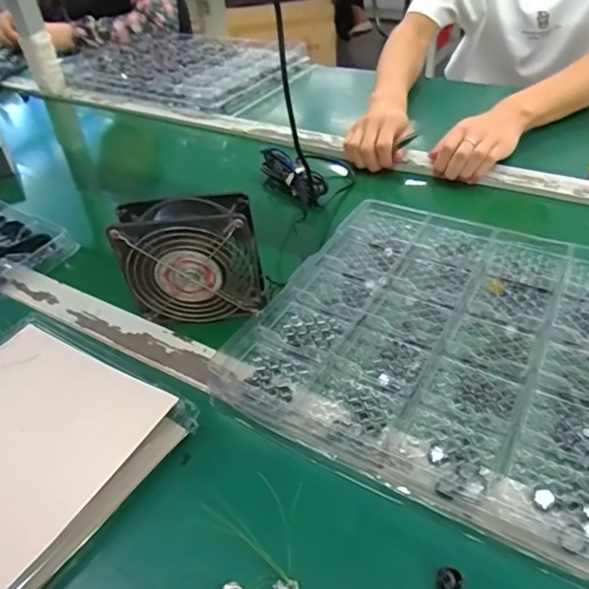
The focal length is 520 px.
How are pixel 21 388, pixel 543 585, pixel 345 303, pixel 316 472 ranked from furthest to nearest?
pixel 345 303
pixel 21 388
pixel 316 472
pixel 543 585

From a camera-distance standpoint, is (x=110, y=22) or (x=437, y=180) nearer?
(x=437, y=180)

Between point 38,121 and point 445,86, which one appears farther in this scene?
point 38,121

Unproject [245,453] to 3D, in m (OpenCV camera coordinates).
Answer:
(-0.036, 0.117, 0.382)

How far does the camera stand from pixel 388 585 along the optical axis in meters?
0.31

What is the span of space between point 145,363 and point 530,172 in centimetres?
53.1

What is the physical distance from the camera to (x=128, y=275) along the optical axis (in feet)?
1.56

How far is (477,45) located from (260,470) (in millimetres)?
1050

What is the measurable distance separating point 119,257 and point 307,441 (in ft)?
0.76

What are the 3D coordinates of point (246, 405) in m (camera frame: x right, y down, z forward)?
(-0.038, 0.089, 0.417)

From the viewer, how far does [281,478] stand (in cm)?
36.5

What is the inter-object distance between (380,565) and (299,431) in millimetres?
110

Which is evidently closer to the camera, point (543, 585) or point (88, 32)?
point (543, 585)

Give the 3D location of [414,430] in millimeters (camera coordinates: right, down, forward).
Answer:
(85, 97, 370)

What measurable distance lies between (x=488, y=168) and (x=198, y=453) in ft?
1.67

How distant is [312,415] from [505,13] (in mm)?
996

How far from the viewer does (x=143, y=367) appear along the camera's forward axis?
18.01 inches

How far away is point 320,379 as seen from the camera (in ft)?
1.33

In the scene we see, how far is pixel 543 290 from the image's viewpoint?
0.49m

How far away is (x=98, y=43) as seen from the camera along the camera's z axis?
51.65 inches

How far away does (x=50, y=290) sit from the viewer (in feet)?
1.83

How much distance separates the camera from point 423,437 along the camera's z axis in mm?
366

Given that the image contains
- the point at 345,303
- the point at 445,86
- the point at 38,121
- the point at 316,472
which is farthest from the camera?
the point at 38,121
